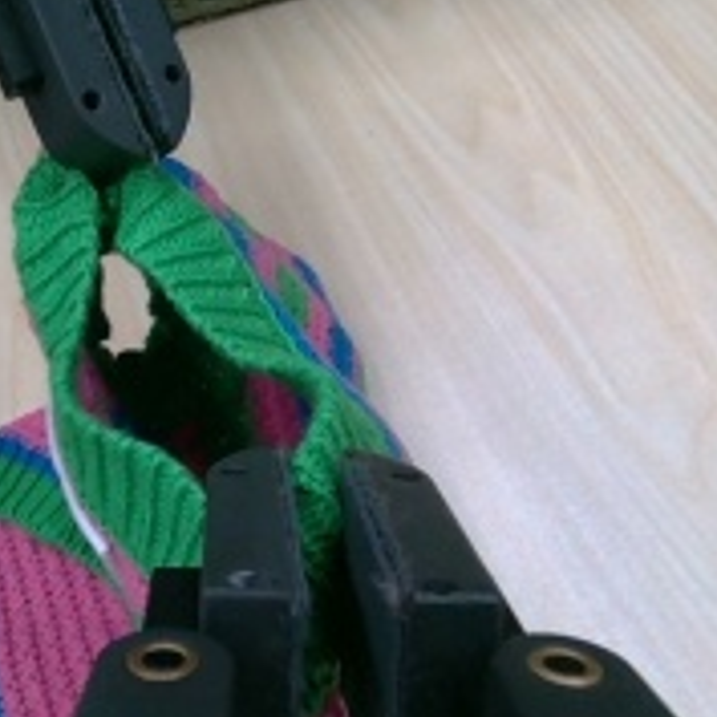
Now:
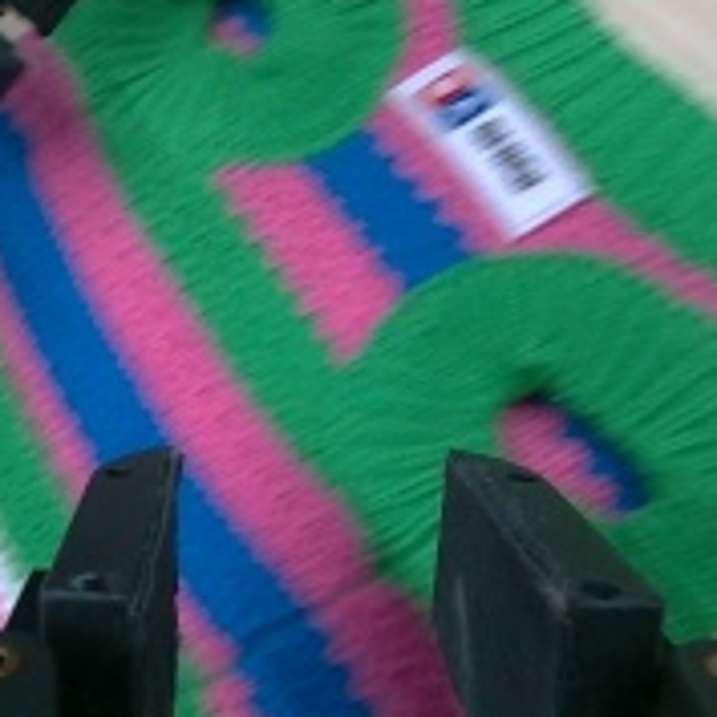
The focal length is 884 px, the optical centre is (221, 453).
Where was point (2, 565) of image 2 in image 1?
hidden
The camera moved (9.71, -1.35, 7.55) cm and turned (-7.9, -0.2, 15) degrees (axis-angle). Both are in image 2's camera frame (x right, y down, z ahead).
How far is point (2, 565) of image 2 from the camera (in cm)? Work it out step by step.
In image 1: hidden, so can't triangulate
Depth ~ 14.7 cm
